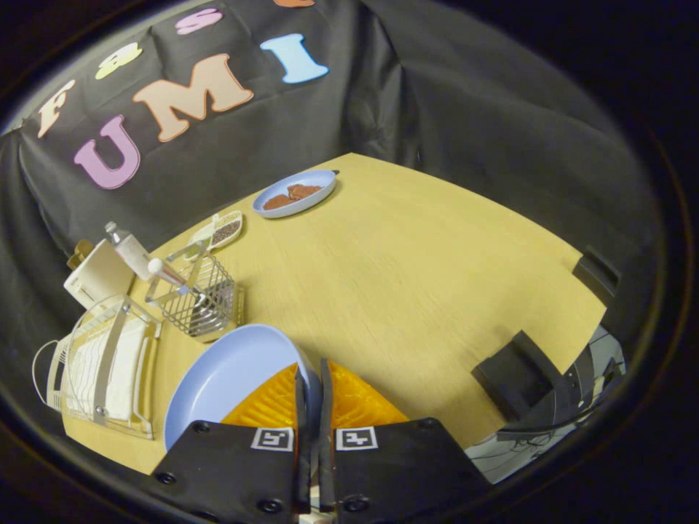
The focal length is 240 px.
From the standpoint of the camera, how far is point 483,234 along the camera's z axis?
0.278m

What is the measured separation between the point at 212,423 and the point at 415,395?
0.163m

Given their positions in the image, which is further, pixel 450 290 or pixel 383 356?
pixel 450 290

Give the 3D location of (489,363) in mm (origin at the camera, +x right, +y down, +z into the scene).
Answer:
(117, 90, 150)

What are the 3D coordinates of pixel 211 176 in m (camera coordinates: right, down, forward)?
(-0.454, -0.344, 0.661)

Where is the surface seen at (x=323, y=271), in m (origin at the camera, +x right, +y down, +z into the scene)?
(-0.033, 0.014, 0.305)

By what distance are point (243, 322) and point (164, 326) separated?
0.177m

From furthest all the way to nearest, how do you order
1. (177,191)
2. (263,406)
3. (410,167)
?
(410,167), (177,191), (263,406)

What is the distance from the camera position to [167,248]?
0.530 meters

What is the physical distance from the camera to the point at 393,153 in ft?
2.530

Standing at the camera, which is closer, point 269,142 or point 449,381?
point 449,381

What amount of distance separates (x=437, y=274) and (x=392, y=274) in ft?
0.170

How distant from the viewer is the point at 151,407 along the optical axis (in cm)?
17.5

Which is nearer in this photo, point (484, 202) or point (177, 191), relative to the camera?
point (484, 202)

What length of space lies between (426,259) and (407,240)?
0.045 meters

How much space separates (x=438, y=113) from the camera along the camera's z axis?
2.124 ft

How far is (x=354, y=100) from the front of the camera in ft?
2.082

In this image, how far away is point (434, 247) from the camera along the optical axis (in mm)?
285

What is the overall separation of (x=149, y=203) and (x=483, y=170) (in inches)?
47.04

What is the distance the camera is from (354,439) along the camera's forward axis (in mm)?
59

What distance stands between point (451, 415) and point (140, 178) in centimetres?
103.2

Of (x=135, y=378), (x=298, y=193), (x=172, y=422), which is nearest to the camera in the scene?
(x=172, y=422)

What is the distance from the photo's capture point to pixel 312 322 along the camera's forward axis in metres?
0.249
